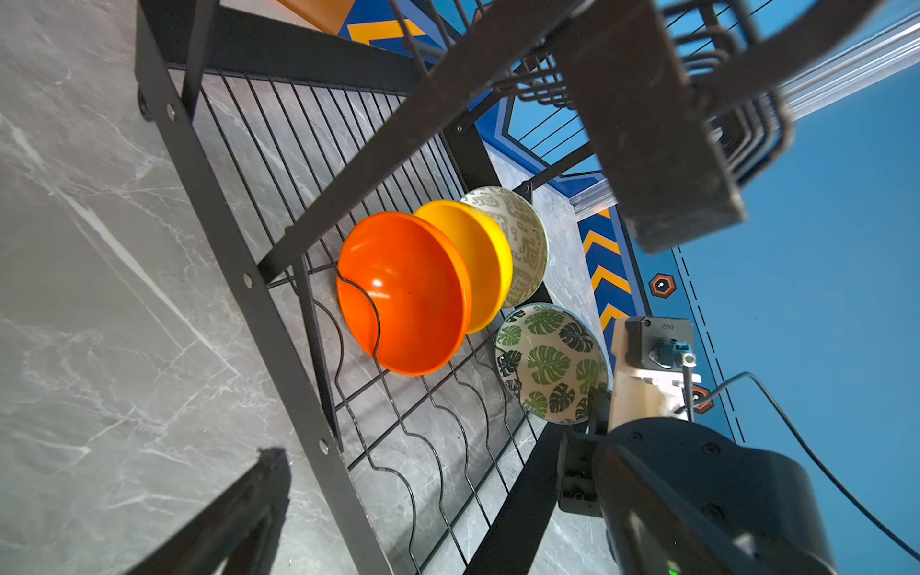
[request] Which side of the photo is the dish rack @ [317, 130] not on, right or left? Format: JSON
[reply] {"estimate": "right"}
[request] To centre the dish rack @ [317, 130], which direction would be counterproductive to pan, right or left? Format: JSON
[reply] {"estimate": "right"}
